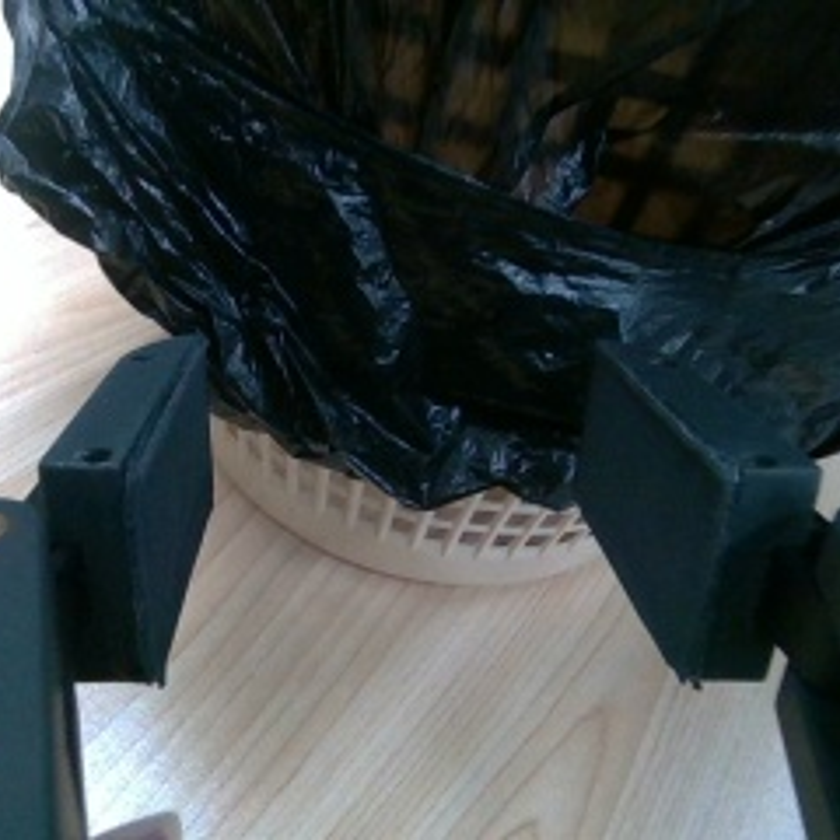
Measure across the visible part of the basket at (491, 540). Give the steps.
Real size ~ 11.5 cm
Opposite edges: (229, 478), (579, 565)
Size in pixels = sqrt((579 - 229)**2 + (565 - 478)**2) = 361 px
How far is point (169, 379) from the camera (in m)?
0.099
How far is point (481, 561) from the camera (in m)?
0.219
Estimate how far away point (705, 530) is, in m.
0.081
